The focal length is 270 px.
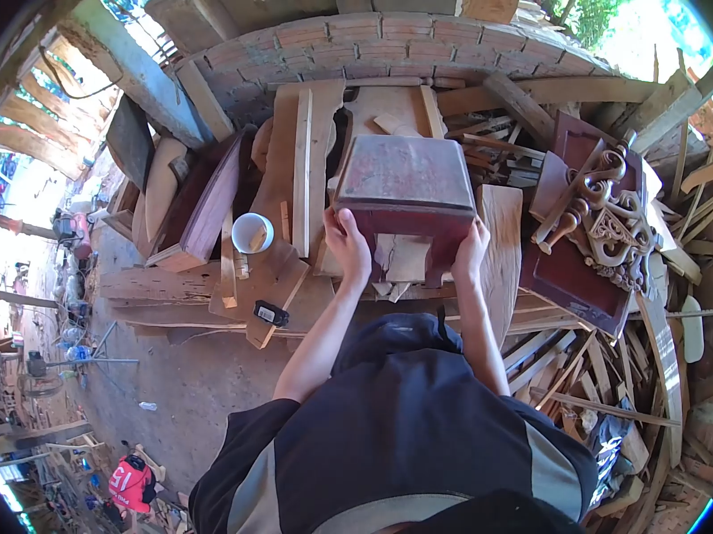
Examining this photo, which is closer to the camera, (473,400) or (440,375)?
(473,400)

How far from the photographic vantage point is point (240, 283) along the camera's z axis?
0.809 m

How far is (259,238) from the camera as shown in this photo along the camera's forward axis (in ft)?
2.483

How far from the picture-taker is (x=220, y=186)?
0.821 m

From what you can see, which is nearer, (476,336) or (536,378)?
(476,336)

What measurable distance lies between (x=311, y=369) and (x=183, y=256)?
1.904 ft

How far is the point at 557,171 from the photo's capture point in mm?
632

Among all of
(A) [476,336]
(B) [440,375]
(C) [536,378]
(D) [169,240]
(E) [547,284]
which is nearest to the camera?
(B) [440,375]

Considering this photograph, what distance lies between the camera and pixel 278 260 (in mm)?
777

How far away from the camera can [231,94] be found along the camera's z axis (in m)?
0.948

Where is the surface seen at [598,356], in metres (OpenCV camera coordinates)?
(1.503, 0.549, 1.124)

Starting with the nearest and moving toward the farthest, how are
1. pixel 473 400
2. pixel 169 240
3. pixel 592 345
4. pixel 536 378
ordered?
pixel 473 400 → pixel 169 240 → pixel 592 345 → pixel 536 378

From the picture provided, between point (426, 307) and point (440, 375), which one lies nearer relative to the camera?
point (440, 375)

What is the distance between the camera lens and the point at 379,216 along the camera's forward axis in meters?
0.442

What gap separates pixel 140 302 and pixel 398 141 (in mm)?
1251

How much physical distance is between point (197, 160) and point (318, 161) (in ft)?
2.289

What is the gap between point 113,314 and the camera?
1.089 metres

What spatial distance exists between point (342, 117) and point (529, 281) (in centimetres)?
83.7

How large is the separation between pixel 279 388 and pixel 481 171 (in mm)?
998

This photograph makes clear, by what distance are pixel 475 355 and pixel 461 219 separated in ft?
0.803

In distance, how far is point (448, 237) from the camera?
45.7 cm

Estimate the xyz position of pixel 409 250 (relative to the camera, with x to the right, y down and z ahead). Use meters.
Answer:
(0.145, -0.046, 0.742)

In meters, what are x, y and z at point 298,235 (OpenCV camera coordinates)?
(-0.164, -0.090, 0.766)
